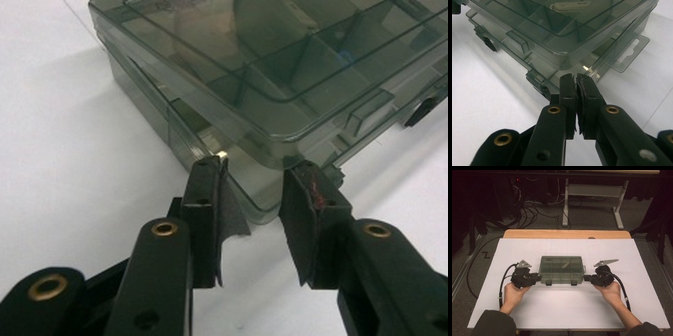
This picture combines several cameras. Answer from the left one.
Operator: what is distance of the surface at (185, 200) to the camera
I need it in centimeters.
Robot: about 8 cm
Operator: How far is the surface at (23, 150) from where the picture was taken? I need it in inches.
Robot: about 6 in
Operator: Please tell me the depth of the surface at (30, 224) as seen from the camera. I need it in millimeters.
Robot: about 138 mm
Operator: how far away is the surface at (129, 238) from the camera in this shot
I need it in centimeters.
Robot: about 14 cm
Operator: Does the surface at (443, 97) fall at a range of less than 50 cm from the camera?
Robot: yes
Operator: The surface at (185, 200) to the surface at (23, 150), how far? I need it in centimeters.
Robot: about 12 cm
